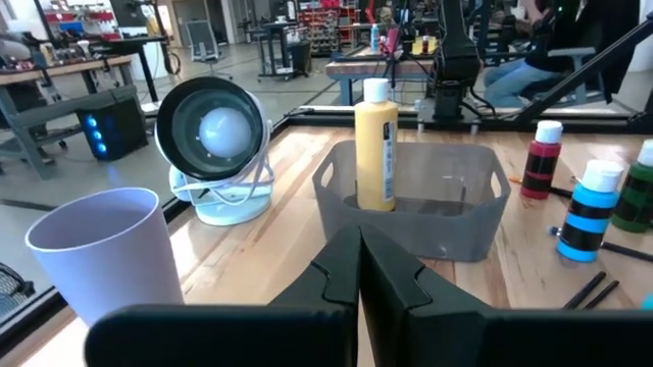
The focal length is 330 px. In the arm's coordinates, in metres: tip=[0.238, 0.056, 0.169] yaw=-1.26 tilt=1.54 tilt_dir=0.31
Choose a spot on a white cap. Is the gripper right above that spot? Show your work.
White cap: at (604, 171)
Where the gripper would land: below the image
Offset right in the image ≈ 0.233 m
Offset up in the image ≈ 0.182 m
Image right, in the arm's axes = (cos(yaw), sin(yaw)) = (cos(-1.26), sin(-1.26)) = (0.306, -0.952)
Image up, in the arm's axes = (-sin(yaw), cos(yaw)) = (0.952, 0.306)
Move = offset right × image right + offset up × image up = 0.233 × (0.306, -0.952) + 0.182 × (0.952, 0.306) = (0.245, -0.166) m
Goal = tip + move = (0.238, 0.056) + (0.245, -0.166) = (0.483, -0.110) m
Length of the move = √(0.245² + (-0.166)²) = 0.296 m
Lined up (within 0.02 m)? 0.296 ≥ 0.02, so no
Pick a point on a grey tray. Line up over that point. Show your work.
Grey tray: at (443, 220)
Where the gripper would land: below the image
Offset right in the image ≈ 0.094 m
Offset up in the image ≈ 0.187 m
Image right, in the arm's axes = (cos(yaw), sin(yaw)) = (cos(-1.26), sin(-1.26)) = (0.306, -0.952)
Image up, in the arm's axes = (-sin(yaw), cos(yaw)) = (0.952, 0.306)
Move = offset right × image right + offset up × image up = 0.094 × (0.306, -0.952) + 0.187 × (0.952, 0.306) = (0.207, -0.032) m
Goal = tip + move = (0.238, 0.056) + (0.207, -0.032) = (0.445, 0.024) m
Length of the move = √(0.207² + (-0.032)²) = 0.209 m
Lined up to begin with (within 0.02 m)? 0.209 ≥ 0.02, so no
